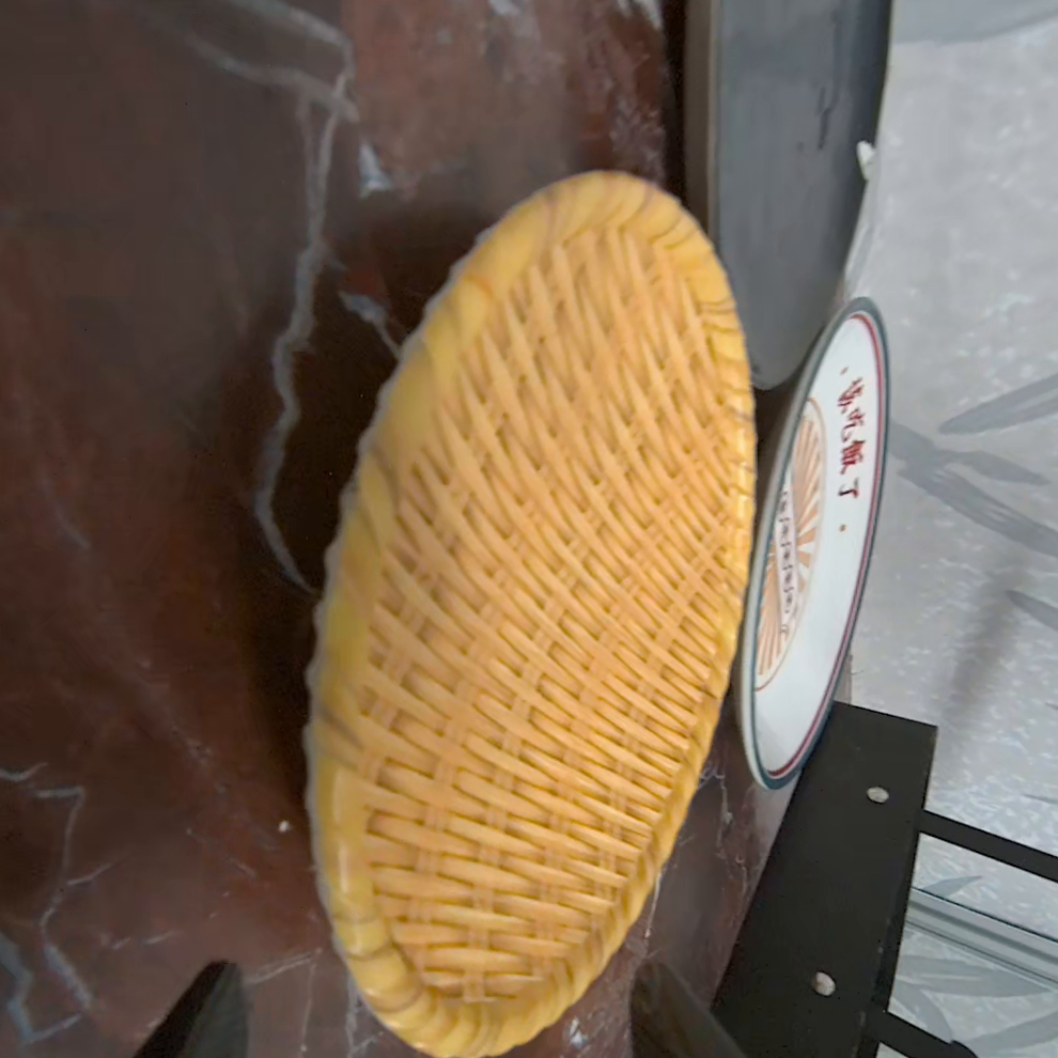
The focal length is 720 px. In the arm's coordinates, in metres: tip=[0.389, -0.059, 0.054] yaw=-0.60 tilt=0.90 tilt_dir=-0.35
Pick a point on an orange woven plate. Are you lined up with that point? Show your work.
Orange woven plate: pixel (526, 620)
Where the gripper would land if lowered straight down: (227, 872)
Offset right in the image ≈ 0.076 m
Offset up in the image ≈ 0.025 m
Image right, in the arm's axes = (cos(yaw), sin(yaw)) = (cos(-0.60), sin(-0.60)) = (0.825, -0.565)
Image up, in the arm's axes = (-sin(yaw), cos(yaw)) = (0.565, 0.825)
Move = offset right × image right + offset up × image up = 0.076 × (0.825, -0.565) + 0.025 × (0.565, 0.825) = (0.077, -0.022) m
Goal = tip + move = (0.389, -0.059) + (0.077, -0.022) = (0.466, -0.081) m
Length of the move = √(0.077² + (-0.022)²) = 0.080 m
Lined up (within 0.02 m)? 0.080 ≥ 0.02, so no
